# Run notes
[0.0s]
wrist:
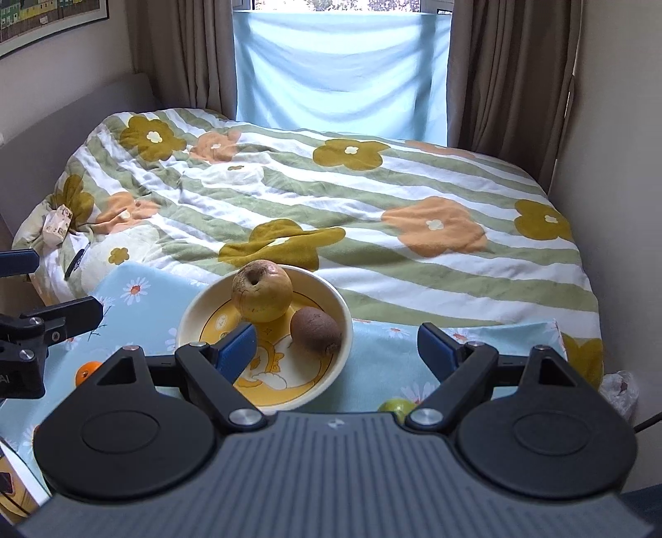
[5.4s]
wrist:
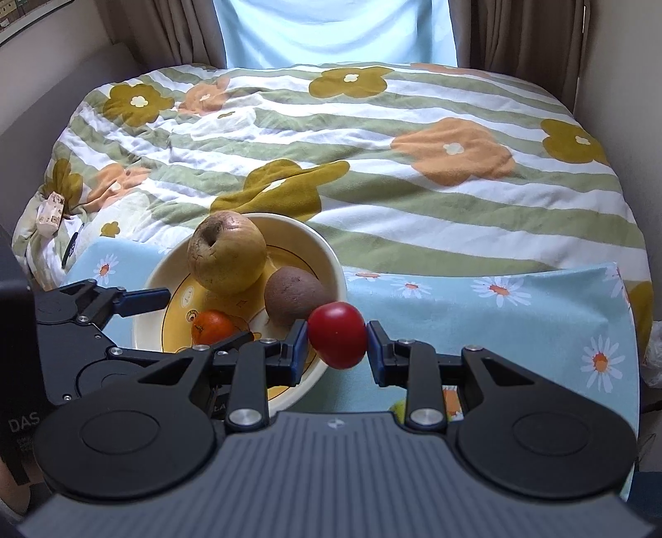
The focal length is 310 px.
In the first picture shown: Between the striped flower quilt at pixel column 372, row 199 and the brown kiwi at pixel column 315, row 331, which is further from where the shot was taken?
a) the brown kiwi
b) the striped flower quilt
b) the striped flower quilt
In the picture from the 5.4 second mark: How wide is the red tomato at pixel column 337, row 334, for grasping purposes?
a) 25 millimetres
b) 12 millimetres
a) 25 millimetres
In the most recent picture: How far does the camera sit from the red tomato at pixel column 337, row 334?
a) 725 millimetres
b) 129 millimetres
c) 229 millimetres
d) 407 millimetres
b) 129 millimetres
